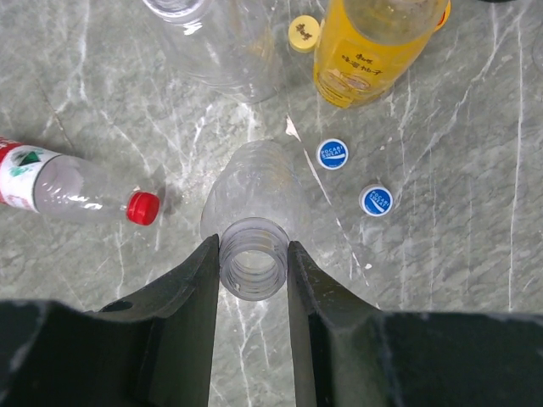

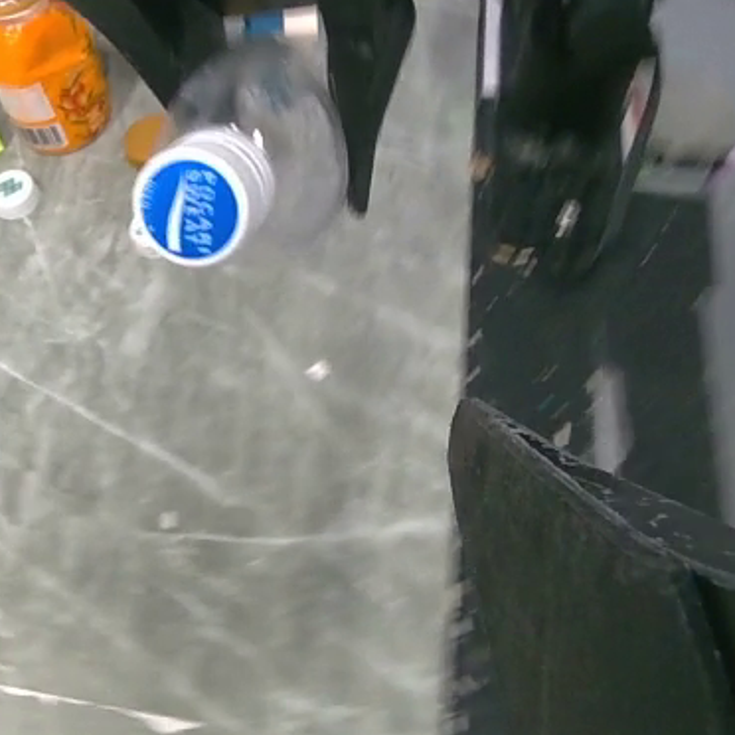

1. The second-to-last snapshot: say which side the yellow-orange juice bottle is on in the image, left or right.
Right.
